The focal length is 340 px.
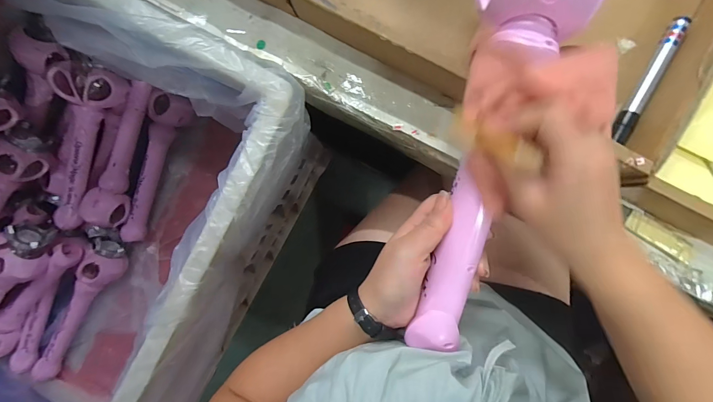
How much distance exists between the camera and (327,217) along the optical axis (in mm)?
974

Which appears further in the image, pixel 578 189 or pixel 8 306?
pixel 8 306

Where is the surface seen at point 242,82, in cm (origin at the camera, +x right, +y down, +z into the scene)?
(-10.9, -11.3, 32.4)

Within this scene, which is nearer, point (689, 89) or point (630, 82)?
point (689, 89)

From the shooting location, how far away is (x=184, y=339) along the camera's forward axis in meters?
0.37

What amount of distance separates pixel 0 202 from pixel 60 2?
49.8cm

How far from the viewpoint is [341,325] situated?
31.6cm

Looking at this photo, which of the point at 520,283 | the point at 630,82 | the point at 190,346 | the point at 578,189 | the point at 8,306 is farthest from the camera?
the point at 8,306

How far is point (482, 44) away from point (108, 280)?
80.5 centimetres

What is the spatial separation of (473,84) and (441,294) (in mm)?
165

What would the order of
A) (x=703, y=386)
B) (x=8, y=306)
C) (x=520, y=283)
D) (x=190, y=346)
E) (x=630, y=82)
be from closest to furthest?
1. (x=703, y=386)
2. (x=630, y=82)
3. (x=190, y=346)
4. (x=520, y=283)
5. (x=8, y=306)

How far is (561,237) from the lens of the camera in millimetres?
228

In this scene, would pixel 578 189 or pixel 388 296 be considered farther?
pixel 388 296

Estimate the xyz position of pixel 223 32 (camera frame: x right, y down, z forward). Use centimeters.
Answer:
(-13.9, -17.5, 35.4)

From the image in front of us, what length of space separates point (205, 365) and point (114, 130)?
51.7cm

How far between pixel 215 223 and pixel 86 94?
0.47 m

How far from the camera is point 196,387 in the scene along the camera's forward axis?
0.43 metres

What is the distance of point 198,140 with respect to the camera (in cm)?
73.5

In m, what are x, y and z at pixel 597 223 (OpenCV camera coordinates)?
(0.151, 0.014, 0.217)

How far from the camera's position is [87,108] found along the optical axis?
617 millimetres

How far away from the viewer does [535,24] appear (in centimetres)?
24.1

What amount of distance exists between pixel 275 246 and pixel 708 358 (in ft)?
2.13

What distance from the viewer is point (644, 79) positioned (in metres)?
0.32
